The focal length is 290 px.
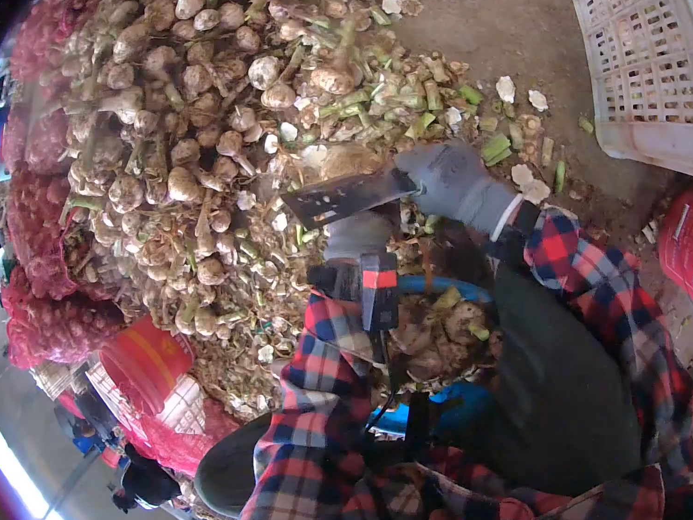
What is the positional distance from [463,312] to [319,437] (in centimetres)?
24.5

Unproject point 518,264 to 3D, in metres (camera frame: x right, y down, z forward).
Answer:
(0.183, 0.006, 0.266)

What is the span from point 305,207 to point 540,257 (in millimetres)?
223

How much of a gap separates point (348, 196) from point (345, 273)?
0.239 feet

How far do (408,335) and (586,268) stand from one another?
216mm

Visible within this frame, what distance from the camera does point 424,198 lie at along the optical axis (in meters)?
0.276

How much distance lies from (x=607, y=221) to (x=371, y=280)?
1.544 ft

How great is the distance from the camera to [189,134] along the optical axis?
15.99 inches

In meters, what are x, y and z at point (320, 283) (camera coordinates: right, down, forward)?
(-0.025, 0.023, 0.281)

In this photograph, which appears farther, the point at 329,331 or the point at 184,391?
the point at 184,391

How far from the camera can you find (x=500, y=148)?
36.4 centimetres

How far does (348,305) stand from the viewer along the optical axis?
0.877ft

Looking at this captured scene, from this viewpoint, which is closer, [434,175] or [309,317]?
[434,175]

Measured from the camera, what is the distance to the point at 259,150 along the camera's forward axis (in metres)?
0.473

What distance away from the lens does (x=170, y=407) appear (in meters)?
0.734

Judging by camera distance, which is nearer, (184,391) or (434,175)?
(434,175)

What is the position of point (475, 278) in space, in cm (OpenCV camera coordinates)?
(21.9, 3.3, 45.5)

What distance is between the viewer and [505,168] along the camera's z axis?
14.73 inches

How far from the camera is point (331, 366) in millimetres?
258

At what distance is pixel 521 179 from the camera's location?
369mm

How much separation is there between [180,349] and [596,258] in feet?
3.087
